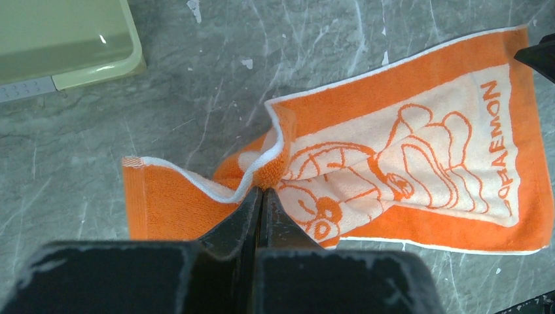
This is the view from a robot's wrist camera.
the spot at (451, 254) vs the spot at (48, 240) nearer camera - the spot at (48, 240)
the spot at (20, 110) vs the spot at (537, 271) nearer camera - the spot at (20, 110)
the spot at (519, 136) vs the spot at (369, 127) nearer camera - the spot at (369, 127)
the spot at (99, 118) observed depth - 11 inches
